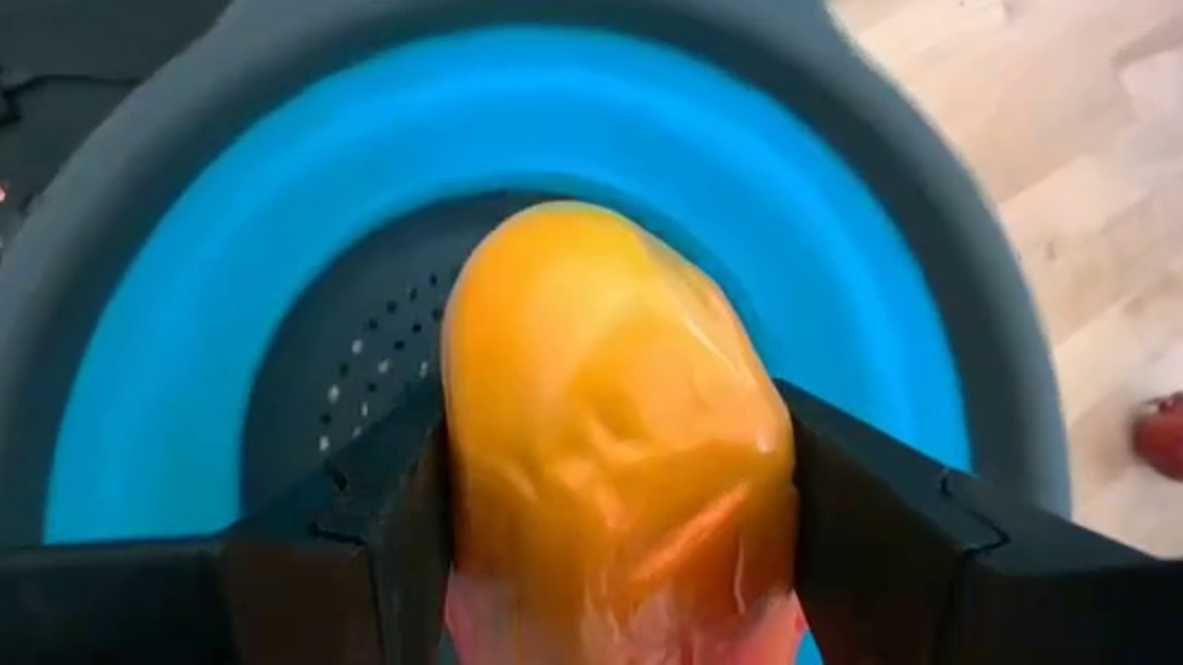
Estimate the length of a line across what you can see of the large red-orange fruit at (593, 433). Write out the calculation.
True size ≈ 4.2 cm
Opposite edges: (447, 435), (793, 432)
Apparent size = √((793 - 447)² + (435 - 432)²) = 346 px
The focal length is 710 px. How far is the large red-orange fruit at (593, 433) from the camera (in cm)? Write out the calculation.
Distance from the camera = focal length × true size / apparent size = 710 × 4.2 / 346 = 8.6 cm
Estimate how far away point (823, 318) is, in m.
0.17
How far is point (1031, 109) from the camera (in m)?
0.43
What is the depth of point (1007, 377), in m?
0.15
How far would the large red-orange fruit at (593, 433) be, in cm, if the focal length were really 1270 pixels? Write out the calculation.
Distance from the camera = focal length × true size / apparent size = 1270 × 4.2 / 346 = 15.4 cm
